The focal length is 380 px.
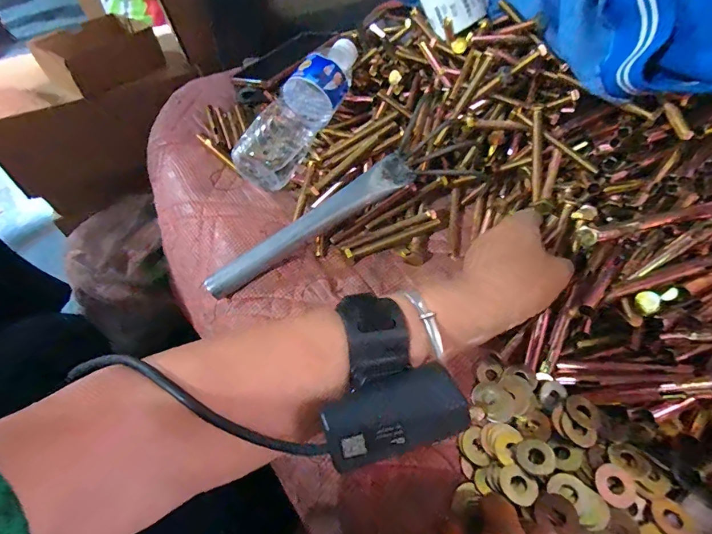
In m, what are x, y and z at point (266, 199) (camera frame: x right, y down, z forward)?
(-0.099, -0.075, 0.420)

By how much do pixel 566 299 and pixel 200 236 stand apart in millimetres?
349

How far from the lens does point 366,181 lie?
361mm

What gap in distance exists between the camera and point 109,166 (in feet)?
2.545

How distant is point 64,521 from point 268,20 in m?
0.740

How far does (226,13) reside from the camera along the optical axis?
2.088 feet

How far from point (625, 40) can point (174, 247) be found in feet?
1.569

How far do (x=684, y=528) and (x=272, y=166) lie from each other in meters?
0.433

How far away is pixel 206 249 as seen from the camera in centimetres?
38.8

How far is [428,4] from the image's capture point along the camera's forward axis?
1.436ft

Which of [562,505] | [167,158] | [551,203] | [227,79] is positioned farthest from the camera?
[227,79]

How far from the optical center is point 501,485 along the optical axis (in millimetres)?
251

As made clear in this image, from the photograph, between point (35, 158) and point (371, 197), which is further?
point (35, 158)

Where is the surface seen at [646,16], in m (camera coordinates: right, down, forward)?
(0.240, -0.207, 0.313)

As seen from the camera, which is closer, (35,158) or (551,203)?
(551,203)

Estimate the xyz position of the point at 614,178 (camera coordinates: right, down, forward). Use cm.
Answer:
(23.9, -8.2, 35.1)

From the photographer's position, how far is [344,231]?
384 millimetres

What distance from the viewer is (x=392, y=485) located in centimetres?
25.6

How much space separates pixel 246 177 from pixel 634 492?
424mm

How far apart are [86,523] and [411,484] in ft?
0.607

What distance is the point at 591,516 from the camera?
23.3 centimetres

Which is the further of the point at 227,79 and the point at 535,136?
the point at 227,79

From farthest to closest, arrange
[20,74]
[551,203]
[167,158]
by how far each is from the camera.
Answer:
[20,74] > [167,158] > [551,203]
